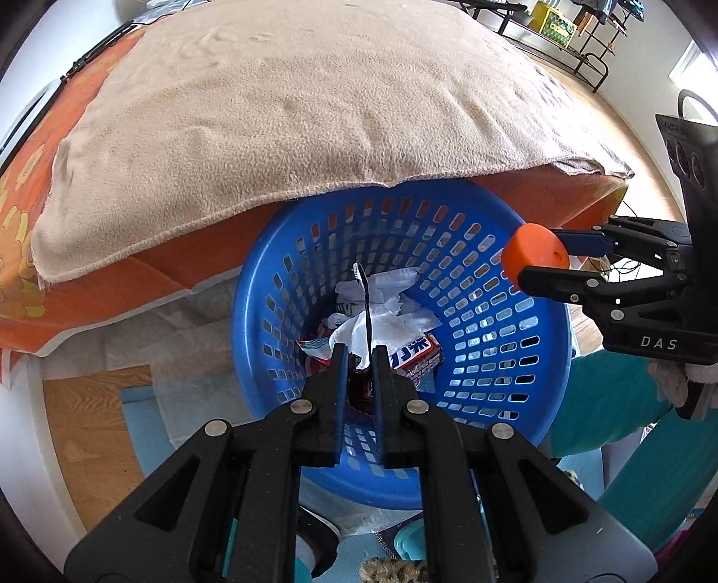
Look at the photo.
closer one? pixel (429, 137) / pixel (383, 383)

Pixel (383, 383).

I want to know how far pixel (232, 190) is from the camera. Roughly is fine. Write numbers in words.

Twelve centimetres.

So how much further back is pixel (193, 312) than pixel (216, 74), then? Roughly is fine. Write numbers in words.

Twenty-three centimetres.

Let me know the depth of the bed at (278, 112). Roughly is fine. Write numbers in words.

Thirteen centimetres.

